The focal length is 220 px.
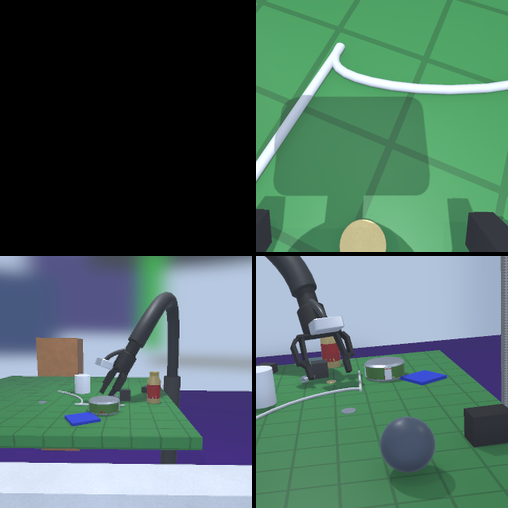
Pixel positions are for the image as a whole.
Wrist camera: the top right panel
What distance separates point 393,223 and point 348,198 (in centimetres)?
2.4

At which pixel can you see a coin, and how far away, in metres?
[362,241], 0.095 metres

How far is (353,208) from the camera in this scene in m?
0.10

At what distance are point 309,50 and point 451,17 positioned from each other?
0.320ft

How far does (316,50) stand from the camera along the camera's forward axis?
5.19 inches

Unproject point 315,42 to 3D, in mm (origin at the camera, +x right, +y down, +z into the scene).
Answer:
(-42, -53, 134)

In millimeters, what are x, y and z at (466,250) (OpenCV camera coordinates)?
(37, 55, 98)

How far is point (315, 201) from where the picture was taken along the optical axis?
0.10m

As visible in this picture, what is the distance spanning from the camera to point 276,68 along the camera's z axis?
0.413 feet

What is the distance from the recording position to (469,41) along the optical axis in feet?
0.46

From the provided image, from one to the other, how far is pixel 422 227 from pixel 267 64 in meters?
0.12

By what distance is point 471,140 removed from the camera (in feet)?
0.38

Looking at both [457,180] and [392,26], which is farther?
[392,26]

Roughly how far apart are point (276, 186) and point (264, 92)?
0.05m

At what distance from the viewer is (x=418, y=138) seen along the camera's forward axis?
11.6 centimetres

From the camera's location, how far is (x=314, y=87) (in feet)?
0.39
